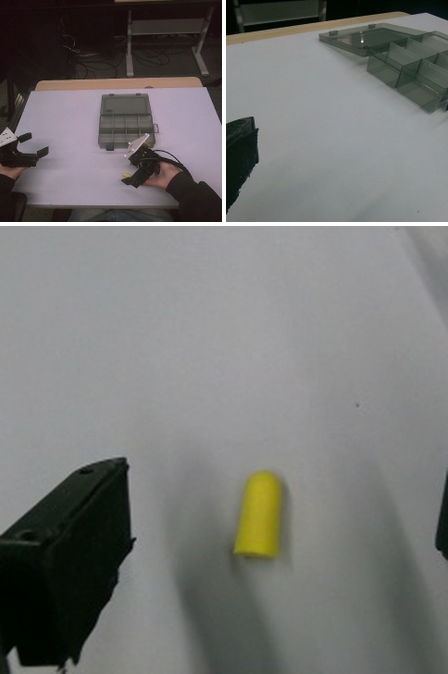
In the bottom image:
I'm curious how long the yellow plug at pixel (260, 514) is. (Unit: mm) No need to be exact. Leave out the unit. 24
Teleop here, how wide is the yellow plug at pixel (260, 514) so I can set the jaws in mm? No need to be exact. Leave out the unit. 11
